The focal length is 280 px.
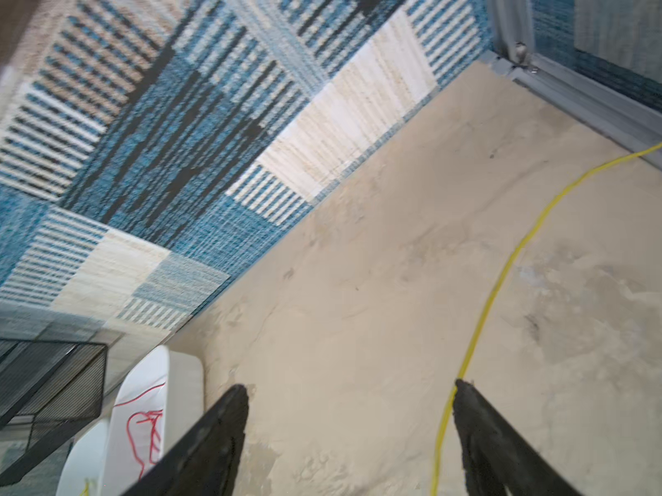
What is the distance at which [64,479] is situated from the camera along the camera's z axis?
0.52 meters

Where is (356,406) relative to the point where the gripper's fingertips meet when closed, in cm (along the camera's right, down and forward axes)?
(2.2, 10.5, 19.6)

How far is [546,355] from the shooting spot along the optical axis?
0.21m

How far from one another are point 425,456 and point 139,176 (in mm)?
441

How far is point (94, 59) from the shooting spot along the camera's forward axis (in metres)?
0.29

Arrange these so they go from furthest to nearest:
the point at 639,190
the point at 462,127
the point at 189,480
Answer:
the point at 462,127, the point at 639,190, the point at 189,480

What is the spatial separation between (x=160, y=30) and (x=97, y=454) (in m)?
0.66

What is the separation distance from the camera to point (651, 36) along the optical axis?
8.38 inches

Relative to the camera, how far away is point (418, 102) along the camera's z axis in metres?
0.40

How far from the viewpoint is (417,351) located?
271mm

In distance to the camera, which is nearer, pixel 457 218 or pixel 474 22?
pixel 457 218

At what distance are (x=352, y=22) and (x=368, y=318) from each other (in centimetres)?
31.6

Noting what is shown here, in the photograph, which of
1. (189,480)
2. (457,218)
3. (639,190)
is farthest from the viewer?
(457,218)

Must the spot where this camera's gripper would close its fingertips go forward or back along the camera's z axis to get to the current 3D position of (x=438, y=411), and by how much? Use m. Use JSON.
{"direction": "forward", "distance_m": 0.147}

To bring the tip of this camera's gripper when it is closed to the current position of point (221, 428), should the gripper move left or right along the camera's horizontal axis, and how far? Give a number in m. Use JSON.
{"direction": "left", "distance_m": 0.036}

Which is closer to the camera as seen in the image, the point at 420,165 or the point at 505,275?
the point at 505,275

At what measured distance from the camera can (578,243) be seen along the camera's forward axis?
217 mm

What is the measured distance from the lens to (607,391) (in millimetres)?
180

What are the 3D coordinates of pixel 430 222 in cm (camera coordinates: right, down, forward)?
(11.5, -2.7, 31.0)

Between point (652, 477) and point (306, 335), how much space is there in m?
0.31

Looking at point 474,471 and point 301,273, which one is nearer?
point 474,471

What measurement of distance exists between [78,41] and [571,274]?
48.0cm

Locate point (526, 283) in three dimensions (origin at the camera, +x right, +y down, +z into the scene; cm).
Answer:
(17.1, 2.9, 23.1)

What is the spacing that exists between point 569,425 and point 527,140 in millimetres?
240

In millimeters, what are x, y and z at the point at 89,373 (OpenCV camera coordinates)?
(-455, 222, 569)

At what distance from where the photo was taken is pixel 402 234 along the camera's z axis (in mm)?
328

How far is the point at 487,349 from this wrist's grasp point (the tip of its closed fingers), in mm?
193
